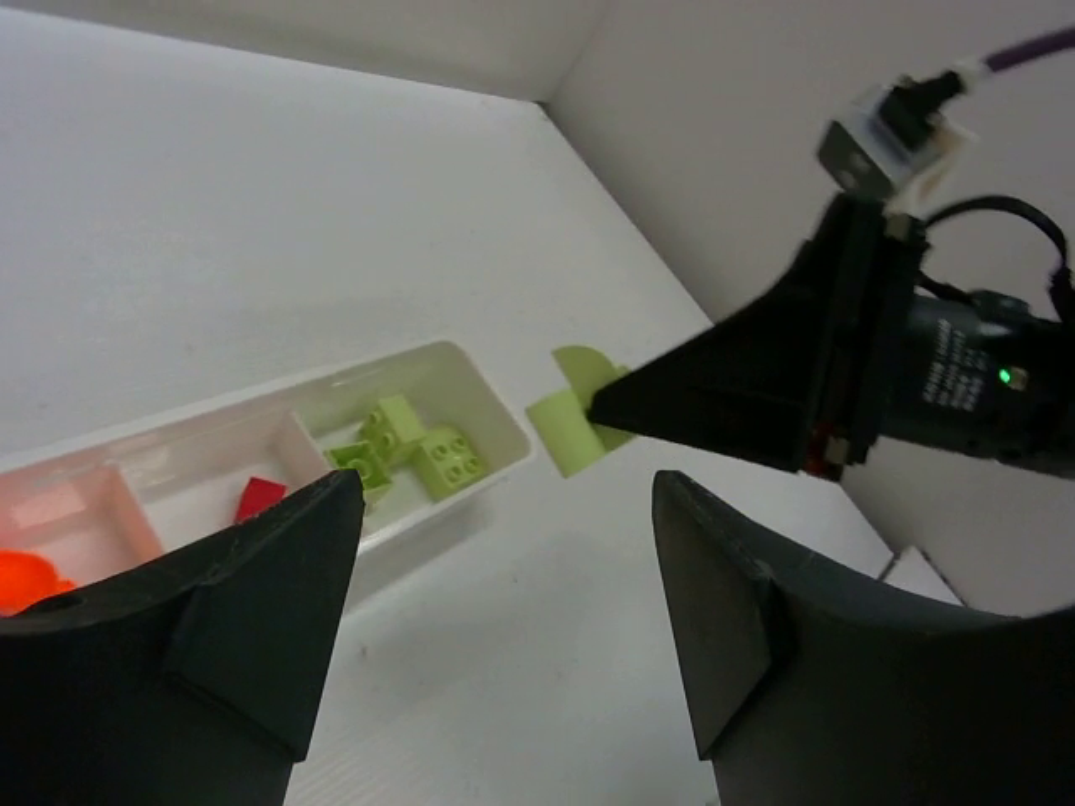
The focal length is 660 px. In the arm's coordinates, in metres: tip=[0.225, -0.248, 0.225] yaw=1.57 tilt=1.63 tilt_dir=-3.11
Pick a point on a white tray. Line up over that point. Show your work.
White tray: at (110, 499)
Going straight down, the gripper lands at: (278, 745)
Error right in the picture ≈ -0.103 m
Error up in the picture ≈ 0.083 m
Picture right, in the arm's axes = (cos(yaw), sin(yaw)) = (cos(1.57), sin(1.57)) = (0.001, 1.000)
Picture up, in the arm's axes = (-sin(yaw), cos(yaw)) = (-1.000, 0.001)
Move = error right × picture right + error up × picture up = -0.103 × (0.001, 1.000) + 0.083 × (-1.000, 0.001) = (-0.083, -0.103) m
New position = tip + move = (0.225, -0.248) + (-0.083, -0.103) = (0.142, -0.351) m
Distance to move = √((-0.083)² + (-0.103)²) = 0.132 m
Lined up before moving (within 0.02 m)? 0.132 ≥ 0.02, so no
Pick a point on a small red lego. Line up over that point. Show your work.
Small red lego: at (262, 487)
Going straight down, the gripper lands at: (278, 745)
Error right in the picture ≈ -0.043 m
Error up in the picture ≈ 0.110 m
Picture right, in the arm's axes = (cos(yaw), sin(yaw)) = (cos(1.57), sin(1.57)) = (0.001, 1.000)
Picture up, in the arm's axes = (-sin(yaw), cos(yaw)) = (-1.000, 0.001)
Move = error right × picture right + error up × picture up = -0.043 × (0.001, 1.000) + 0.110 × (-1.000, 0.001) = (-0.110, -0.043) m
New position = tip + move = (0.225, -0.248) + (-0.110, -0.043) = (0.115, -0.291) m
Distance to move = √((-0.110)² + (-0.043)²) = 0.118 m
Lined up before moving (within 0.02 m)? 0.118 ≥ 0.02, so no
